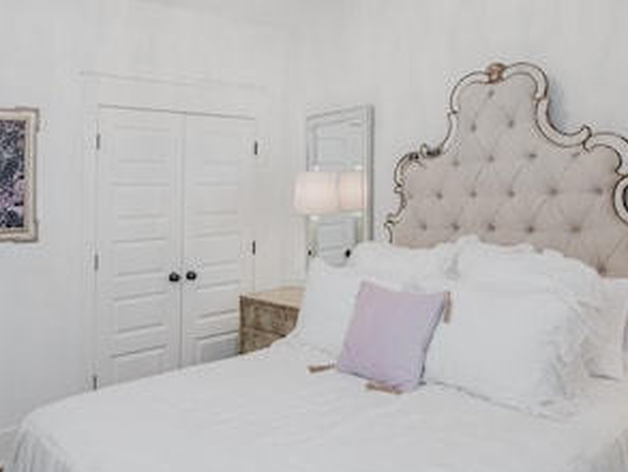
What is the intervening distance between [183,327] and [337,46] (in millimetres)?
2020

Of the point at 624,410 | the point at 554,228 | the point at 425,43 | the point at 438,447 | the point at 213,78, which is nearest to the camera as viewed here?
the point at 438,447

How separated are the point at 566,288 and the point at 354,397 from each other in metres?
0.86

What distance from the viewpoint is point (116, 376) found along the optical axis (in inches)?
139

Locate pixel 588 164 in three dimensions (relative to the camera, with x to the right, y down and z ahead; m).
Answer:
(1.10, -0.30, 2.51)

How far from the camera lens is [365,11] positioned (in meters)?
3.55

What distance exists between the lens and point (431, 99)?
3.21m

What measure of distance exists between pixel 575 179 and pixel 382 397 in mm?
1239

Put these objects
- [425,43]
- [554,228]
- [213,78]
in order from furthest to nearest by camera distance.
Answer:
[213,78] → [425,43] → [554,228]

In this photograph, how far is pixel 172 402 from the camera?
198cm

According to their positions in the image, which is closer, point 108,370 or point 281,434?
point 281,434

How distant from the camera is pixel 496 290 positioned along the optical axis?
226 centimetres

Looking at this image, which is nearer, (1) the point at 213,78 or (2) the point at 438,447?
(2) the point at 438,447

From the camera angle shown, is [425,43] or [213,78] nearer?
[425,43]

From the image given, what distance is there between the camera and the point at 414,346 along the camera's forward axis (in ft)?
7.22

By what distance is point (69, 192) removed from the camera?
3254mm

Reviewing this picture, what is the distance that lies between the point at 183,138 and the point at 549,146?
2.11m

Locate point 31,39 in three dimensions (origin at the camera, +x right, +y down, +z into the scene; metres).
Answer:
(-1.52, -1.05, 3.07)

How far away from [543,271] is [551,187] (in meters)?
0.45

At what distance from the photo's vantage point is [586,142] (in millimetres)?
2541

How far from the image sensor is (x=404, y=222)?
320 centimetres

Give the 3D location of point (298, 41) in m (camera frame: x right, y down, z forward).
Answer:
(-0.11, -1.34, 4.06)

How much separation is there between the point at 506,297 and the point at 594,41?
1.23 meters
